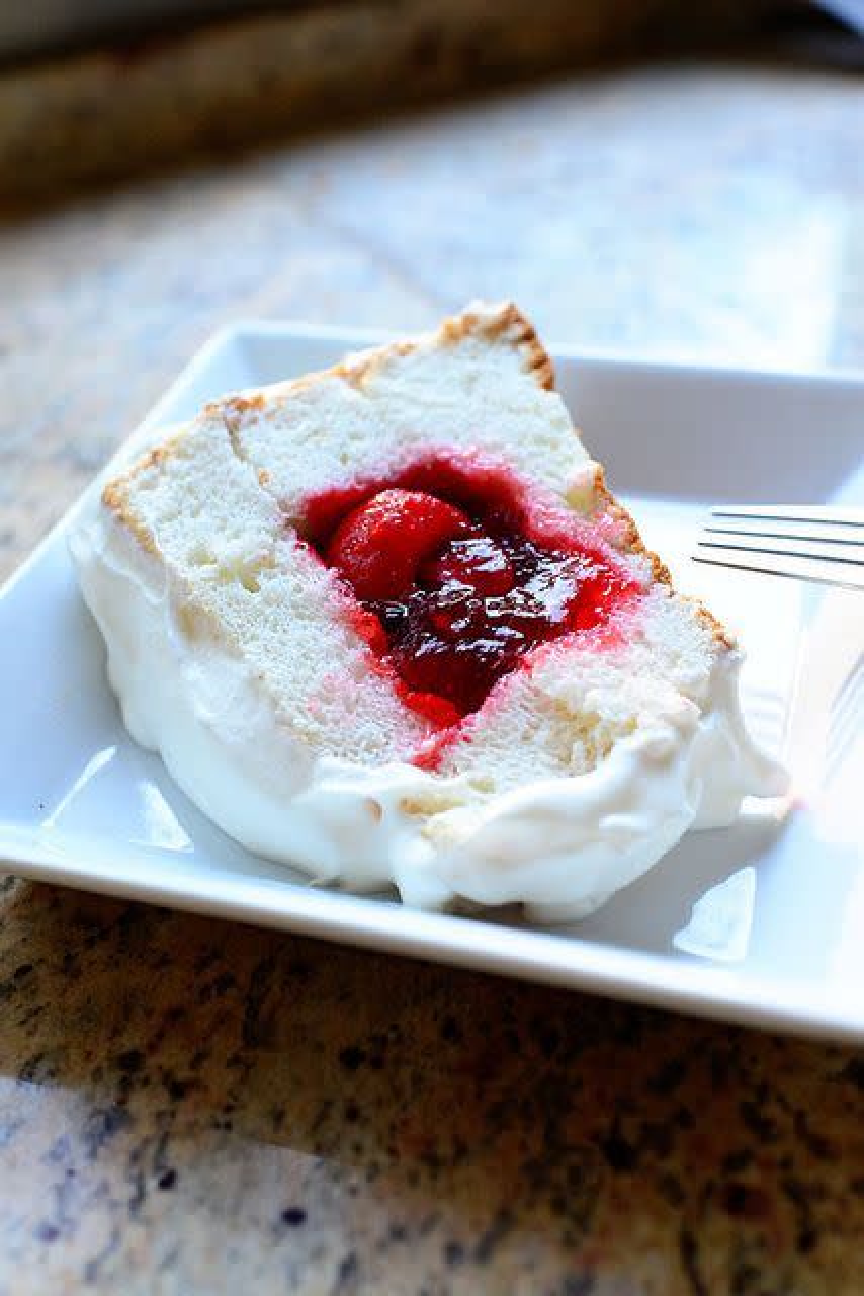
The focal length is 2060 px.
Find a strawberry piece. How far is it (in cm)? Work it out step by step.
Location: (391, 541)
Edges: (340, 572), (452, 505)
Apparent span = √((452 - 340)² + (572 - 505)²) = 131 px
Actual span ≈ 2.2 cm
Depth = focal length × actual span / apparent span = 2060 × 2.2 / 131 = 34.6 cm
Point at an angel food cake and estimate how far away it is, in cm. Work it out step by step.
Location: (413, 632)
Edges: (134, 468), (735, 815)
Apparent span = √((735 - 134)² + (815 - 468)²) = 694 px
Actual span ≈ 11.1 cm
Depth = focal length × actual span / apparent span = 2060 × 11.1 / 694 = 32.9 cm
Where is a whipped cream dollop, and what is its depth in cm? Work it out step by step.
Location: (381, 800)
Edges: (114, 685), (733, 819)
Apparent span = √((733 - 114)² + (819 - 685)²) = 633 px
Actual span ≈ 9.5 cm
Depth = focal length × actual span / apparent span = 2060 × 9.5 / 633 = 30.9 cm
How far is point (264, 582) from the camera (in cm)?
34.1
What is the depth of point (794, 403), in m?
0.392
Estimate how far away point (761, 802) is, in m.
0.324
